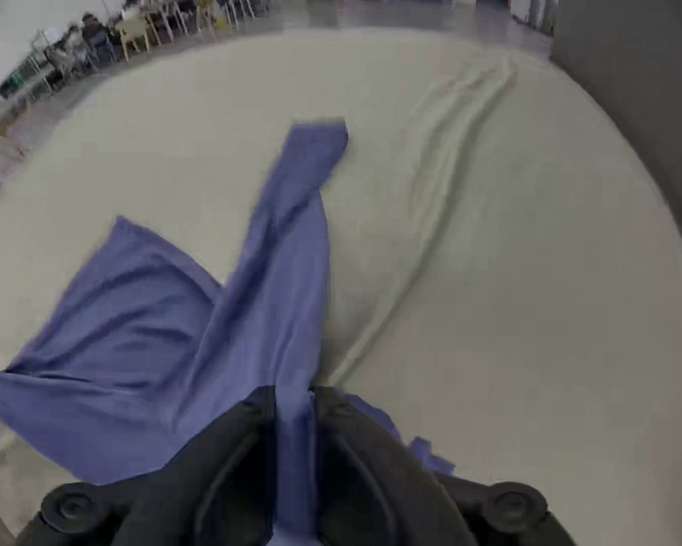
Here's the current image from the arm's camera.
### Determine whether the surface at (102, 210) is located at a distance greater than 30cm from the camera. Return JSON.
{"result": true}

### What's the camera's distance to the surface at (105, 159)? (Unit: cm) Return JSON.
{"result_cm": 44.8}

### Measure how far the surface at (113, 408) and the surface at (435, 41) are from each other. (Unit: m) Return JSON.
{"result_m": 1.071}

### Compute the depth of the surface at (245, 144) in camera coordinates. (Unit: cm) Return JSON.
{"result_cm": 40.5}

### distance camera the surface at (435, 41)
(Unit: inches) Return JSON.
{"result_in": 26.2}

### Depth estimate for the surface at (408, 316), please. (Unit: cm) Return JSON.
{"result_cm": 26.4}

